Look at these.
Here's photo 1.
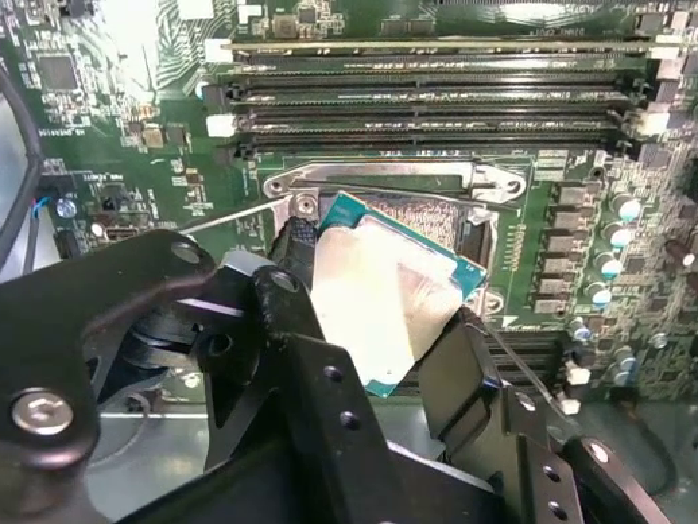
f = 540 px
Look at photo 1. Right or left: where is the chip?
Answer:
left
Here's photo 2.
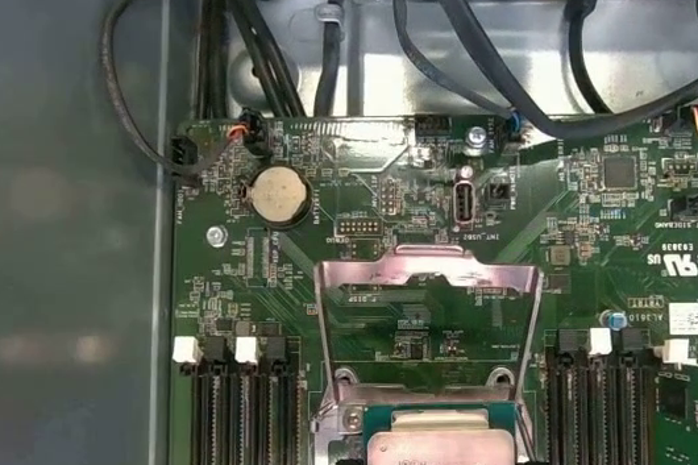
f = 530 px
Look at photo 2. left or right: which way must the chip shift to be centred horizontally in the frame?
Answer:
left
